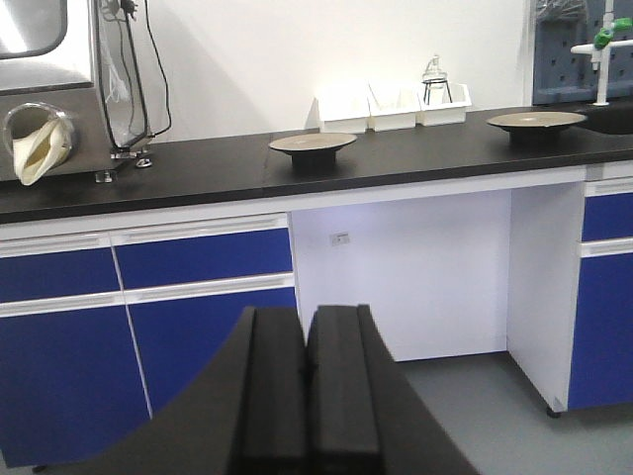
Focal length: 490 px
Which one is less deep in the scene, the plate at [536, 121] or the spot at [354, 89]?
The plate at [536, 121]
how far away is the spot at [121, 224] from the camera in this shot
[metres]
Approximately 1.057m
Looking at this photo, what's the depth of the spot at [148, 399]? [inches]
Approximately 47.3in
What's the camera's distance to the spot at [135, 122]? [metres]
Approximately 1.508m
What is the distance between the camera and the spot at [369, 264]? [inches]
Approximately 59.5in
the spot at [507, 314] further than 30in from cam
Yes
